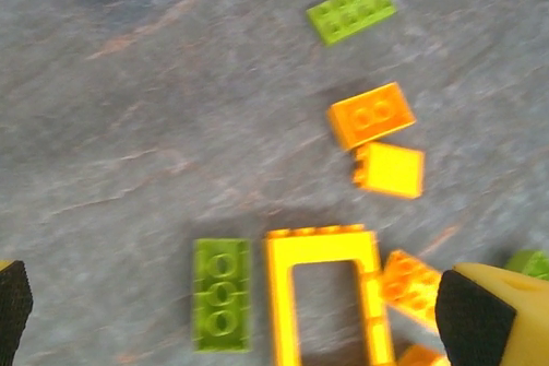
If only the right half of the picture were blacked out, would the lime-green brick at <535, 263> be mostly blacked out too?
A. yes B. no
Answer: A. yes
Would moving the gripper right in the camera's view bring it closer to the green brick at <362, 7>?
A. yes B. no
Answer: A. yes
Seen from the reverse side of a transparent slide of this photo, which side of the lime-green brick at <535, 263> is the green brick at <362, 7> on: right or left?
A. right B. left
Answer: A. right
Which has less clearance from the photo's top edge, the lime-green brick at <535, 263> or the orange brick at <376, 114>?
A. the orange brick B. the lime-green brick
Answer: A. the orange brick
